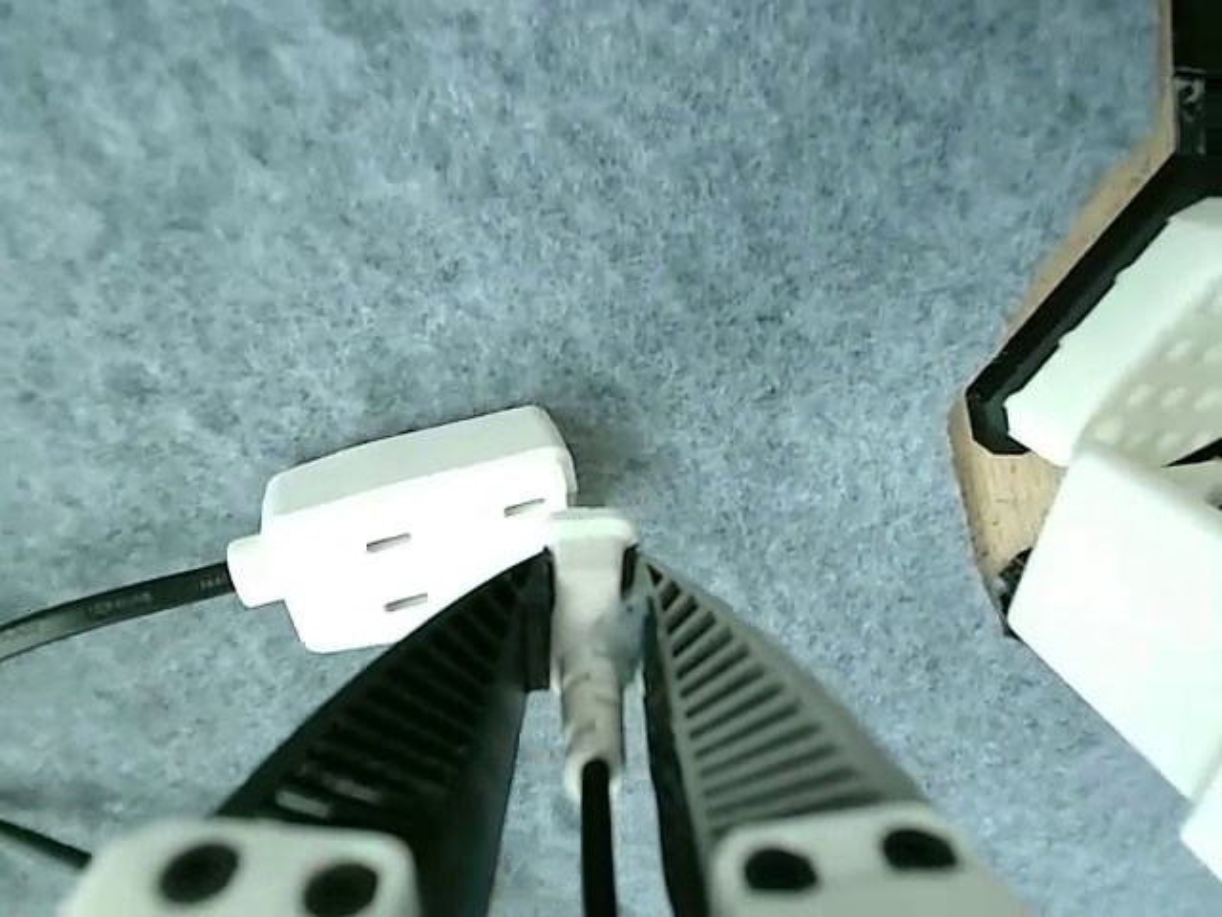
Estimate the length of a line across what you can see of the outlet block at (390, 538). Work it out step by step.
Physical span: about 5.6 cm
Opposite edges: (237, 592), (576, 474)
Apparent span = sqrt((576 - 237)^2 + (592 - 474)^2) = 359 px
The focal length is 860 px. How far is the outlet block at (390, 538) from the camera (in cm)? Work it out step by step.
Distance = focal length * physical span / apparent span = 860 * 5.6 / 359 = 13.4 cm
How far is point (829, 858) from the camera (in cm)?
7.4
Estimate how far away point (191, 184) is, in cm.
12.1
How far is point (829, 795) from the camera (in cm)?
8.3
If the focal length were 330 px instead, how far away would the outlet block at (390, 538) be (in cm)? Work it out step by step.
Distance = focal length * physical span / apparent span = 330 * 5.6 / 359 = 5.1 cm
